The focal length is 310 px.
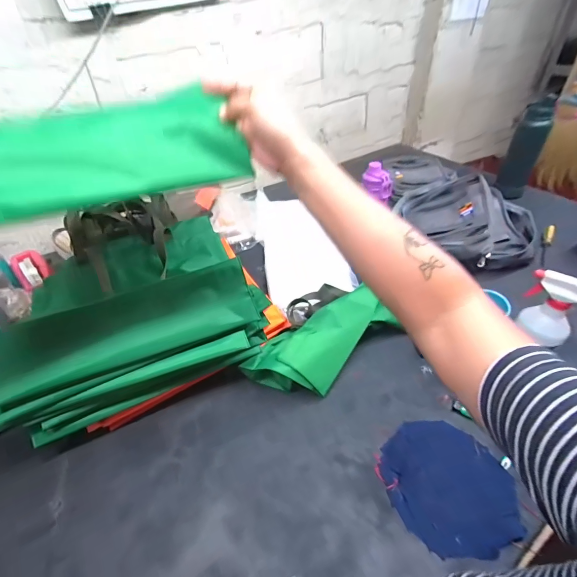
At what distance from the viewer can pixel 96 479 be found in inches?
19.81

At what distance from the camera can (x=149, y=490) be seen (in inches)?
19.34

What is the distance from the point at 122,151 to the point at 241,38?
3.057ft

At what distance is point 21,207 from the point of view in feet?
0.915

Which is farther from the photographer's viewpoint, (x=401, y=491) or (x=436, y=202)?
(x=436, y=202)

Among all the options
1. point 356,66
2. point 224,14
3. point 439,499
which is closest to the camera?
point 439,499

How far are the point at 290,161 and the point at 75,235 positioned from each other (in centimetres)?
62.9

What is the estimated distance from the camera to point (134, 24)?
2.767 feet

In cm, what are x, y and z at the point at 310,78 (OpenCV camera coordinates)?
(8.2, -77.5, 115.0)

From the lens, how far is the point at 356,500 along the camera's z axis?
45.4 cm

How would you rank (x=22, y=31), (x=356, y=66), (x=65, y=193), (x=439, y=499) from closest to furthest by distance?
(x=65, y=193) < (x=439, y=499) < (x=22, y=31) < (x=356, y=66)

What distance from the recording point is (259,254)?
2.998 feet

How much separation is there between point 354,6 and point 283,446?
1.411m

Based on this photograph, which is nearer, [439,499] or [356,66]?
[439,499]

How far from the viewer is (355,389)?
576 millimetres

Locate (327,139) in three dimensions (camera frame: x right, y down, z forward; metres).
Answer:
(0.169, -0.647, 1.351)

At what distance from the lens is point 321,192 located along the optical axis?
0.990 ft

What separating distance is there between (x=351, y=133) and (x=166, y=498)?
56.83 inches

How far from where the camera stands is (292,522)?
444 mm

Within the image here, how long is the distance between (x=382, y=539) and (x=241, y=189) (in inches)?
41.74

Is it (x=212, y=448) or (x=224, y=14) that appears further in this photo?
(x=224, y=14)

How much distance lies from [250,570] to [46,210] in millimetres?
488

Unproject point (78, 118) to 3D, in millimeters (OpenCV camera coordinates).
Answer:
(-199, -161, 295)
